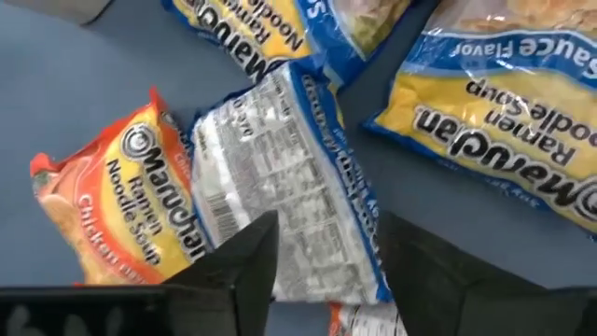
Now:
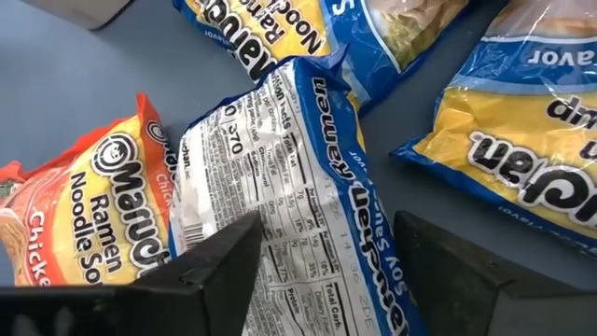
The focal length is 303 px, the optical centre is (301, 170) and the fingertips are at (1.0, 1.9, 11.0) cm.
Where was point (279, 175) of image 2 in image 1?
[285, 151]
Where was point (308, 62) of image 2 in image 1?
[299, 65]
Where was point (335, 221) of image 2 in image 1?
[331, 180]
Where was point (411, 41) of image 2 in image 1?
[372, 36]
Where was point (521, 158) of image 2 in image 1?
[449, 123]
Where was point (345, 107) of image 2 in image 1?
[327, 95]
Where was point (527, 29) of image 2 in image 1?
[452, 27]
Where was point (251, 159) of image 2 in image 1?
[261, 140]
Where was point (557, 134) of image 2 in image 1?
[472, 106]
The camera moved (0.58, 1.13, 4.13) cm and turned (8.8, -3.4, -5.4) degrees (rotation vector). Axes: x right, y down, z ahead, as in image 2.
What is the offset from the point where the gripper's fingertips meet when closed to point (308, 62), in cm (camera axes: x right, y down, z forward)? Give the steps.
Match in image 1: (299, 65)
Lens distortion: small
Corrected for the turn = (299, 65) rotated by (-8.8, 3.4, 5.4) degrees = (324, 116)
Shift in y = 116 - 62 = 54 px
Pixels from centre = 116 - 170 = -54 px
Depth = (focal length * move down - pixels from centre * move ahead) / shift = (303 * 1.13 - (-54) * 4.13) / 54 = (342.39 - (-223.02)) / 54 = 565.41 / 54 = 10.5 cm
Right of the camera = (x - centre x) * depth / focal length = (308 - 301) * 10.5 / 303 = 0.2 cm
Down from the camera = (y - centre y) * depth / focal length = (62 - 170) * 10.5 / 303 = -3.7 cm
Offset = (right, down, depth) - fingertips = (0.2, -3.7, 10.5) - (1.0, 1.9, 11.0) = (-0.8, -5.6, -0.5) cm
Between the fingers? no
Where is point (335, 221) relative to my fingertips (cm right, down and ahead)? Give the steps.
Match in image 1: (331, 180)
Lens distortion: small, but the shift is too small to rely on once the turn is undone
Depth by eye ~ 10.0 cm
Right of the camera = (x - centre x) * depth / focal length = (335 - 301) * 10.0 / 303 = 1.1 cm
Down from the camera = (y - centre y) * depth / focal length = (221 - 170) * 10.0 / 303 = 1.7 cm
Offset = (right, down, depth) - fingertips = (1.1, 1.7, 10.0) - (1.0, 1.9, 11.0) = (0.1, -0.2, -1.0) cm
Between the fingers? yes
